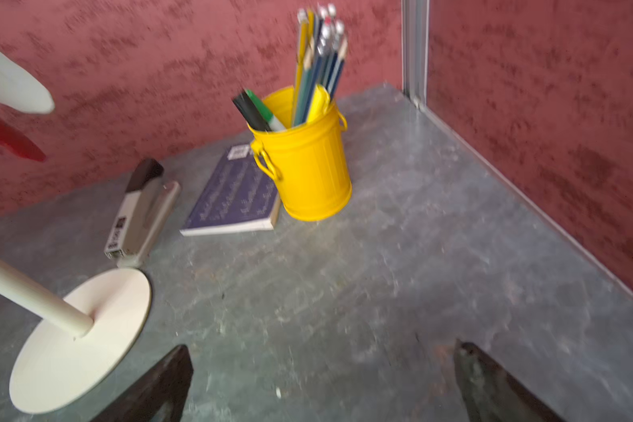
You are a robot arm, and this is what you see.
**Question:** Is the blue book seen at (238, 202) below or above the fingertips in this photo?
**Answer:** above

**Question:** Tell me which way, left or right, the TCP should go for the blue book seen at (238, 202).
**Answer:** left

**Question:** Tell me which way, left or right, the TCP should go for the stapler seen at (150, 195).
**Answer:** left

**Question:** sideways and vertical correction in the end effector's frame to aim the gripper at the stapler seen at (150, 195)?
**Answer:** left by 24.1 centimetres, then down by 6.7 centimetres

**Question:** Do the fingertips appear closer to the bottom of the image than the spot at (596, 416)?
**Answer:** no

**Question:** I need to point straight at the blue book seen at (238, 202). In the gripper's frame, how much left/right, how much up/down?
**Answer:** left by 11.5 centimetres, then down by 7.0 centimetres

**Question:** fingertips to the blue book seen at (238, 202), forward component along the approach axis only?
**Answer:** approximately 27.1 centimetres

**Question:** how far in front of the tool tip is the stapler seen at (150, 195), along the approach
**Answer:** approximately 28.1 centimetres

